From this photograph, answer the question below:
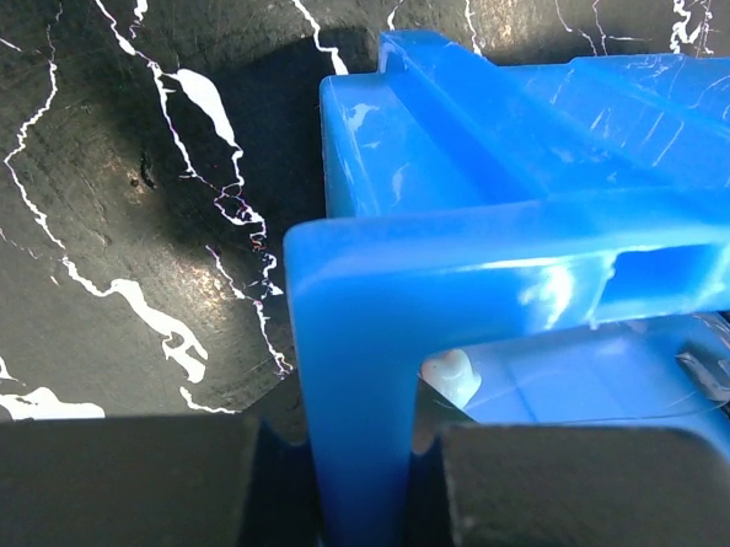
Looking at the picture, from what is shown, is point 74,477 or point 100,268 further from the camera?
point 100,268

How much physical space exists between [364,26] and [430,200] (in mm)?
105

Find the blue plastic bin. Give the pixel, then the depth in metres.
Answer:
(530, 226), 0.057 metres

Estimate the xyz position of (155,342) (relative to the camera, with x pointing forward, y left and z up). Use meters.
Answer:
(0.179, 0.079, -0.026)

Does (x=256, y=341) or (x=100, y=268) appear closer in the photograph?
(x=100, y=268)

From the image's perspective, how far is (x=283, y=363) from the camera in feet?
0.660

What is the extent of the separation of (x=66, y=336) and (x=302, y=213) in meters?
0.093

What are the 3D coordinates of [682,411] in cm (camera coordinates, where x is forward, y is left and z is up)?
(18.4, -12.5, -5.4)

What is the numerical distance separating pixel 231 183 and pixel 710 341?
191mm

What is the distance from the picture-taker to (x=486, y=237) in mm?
55

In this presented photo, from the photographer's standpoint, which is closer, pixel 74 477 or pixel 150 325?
pixel 74 477

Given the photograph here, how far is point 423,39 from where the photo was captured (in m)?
0.142

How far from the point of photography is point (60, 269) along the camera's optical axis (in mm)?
158

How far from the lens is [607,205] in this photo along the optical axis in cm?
6.1

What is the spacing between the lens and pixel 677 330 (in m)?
0.198

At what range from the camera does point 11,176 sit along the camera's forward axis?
0.143 m

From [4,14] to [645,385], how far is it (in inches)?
9.85

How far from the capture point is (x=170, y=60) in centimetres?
14.4
